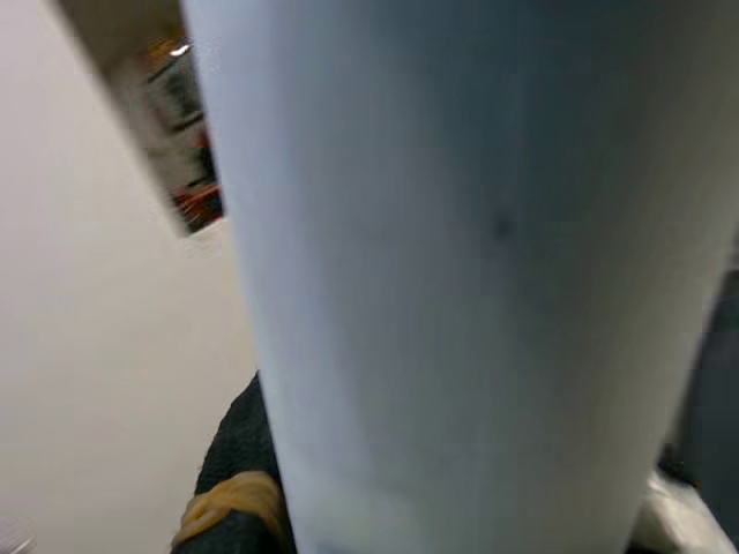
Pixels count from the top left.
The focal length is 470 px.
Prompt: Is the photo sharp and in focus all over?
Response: No, much of the photo is blurry.

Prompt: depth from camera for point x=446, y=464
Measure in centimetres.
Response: 6.0 cm

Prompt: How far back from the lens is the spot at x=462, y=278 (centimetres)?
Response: 5.0 cm

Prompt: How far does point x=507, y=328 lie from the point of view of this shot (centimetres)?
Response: 5.1 cm

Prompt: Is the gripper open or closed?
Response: It's hard to tell

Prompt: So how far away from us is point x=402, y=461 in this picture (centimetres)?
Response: 6.0 cm

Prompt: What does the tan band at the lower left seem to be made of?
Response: It looks like it is made of rubber.

